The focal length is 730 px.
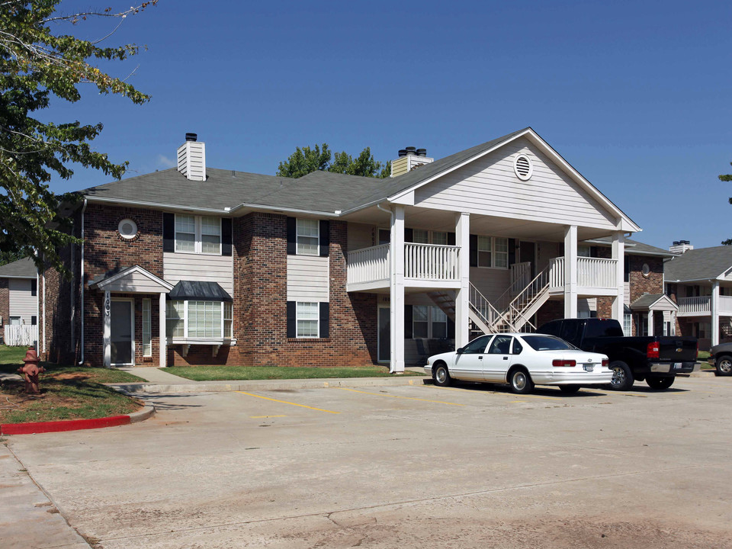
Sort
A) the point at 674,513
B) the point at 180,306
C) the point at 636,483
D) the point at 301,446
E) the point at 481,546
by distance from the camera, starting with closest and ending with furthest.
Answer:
the point at 481,546, the point at 674,513, the point at 636,483, the point at 301,446, the point at 180,306

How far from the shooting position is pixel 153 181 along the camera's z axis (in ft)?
86.0

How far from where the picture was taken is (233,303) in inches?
1026

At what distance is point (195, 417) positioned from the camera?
42.6ft

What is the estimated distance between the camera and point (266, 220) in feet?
82.5

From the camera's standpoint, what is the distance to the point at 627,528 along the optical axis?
19.1 feet

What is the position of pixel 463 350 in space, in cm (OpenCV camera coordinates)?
(251, 195, 1879)

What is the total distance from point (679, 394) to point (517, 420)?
7567 mm

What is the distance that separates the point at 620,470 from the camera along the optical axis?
8.07 metres

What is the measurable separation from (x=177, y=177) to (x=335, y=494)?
22645mm

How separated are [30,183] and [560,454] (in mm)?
9392

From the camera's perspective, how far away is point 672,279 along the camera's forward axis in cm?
4531

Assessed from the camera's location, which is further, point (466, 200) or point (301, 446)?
point (466, 200)

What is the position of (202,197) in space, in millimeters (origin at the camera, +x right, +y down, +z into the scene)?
(-5804, -2746, 25935)

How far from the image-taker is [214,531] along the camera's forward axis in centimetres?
563

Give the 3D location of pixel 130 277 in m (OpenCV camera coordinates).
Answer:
(-7.36, 0.11, 22.77)

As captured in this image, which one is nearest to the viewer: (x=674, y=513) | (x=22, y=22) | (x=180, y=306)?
(x=674, y=513)

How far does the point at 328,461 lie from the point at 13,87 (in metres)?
14.1

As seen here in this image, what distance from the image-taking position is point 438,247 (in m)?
25.1

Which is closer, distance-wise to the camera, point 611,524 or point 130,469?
point 611,524

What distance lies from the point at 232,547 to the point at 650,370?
49.9 feet

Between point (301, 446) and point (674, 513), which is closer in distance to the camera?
point (674, 513)

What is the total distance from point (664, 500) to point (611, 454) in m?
2.42
